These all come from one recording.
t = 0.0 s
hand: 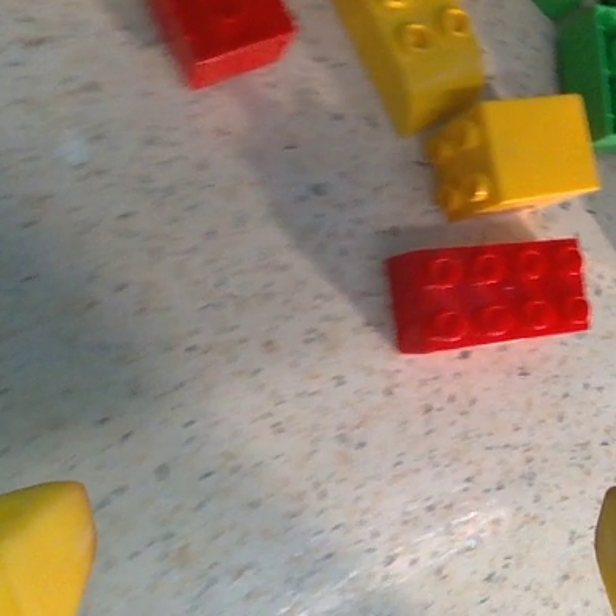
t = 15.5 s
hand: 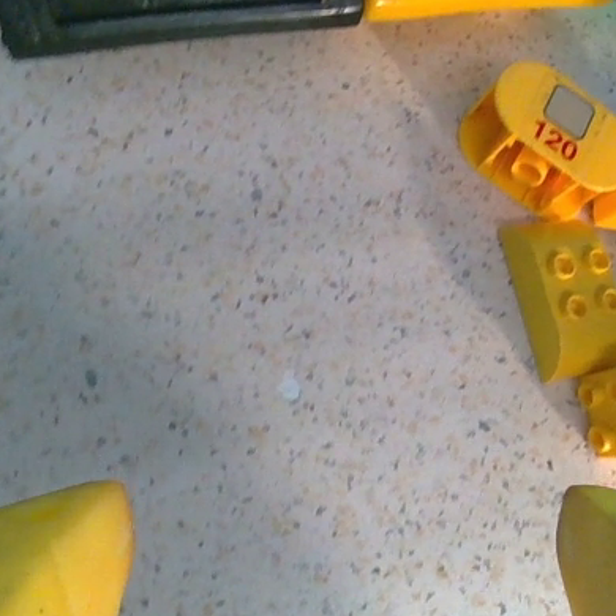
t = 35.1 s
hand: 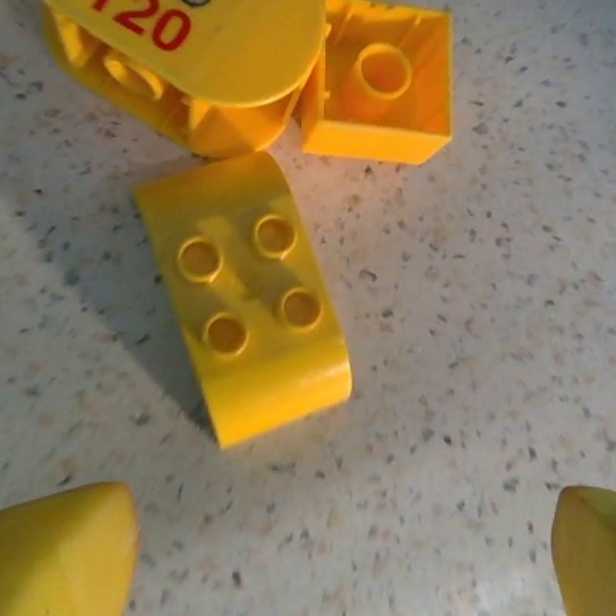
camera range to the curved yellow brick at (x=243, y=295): 12.7 cm
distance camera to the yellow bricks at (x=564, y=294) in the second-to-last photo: 22.6 cm
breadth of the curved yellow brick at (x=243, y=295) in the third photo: 3.1 cm
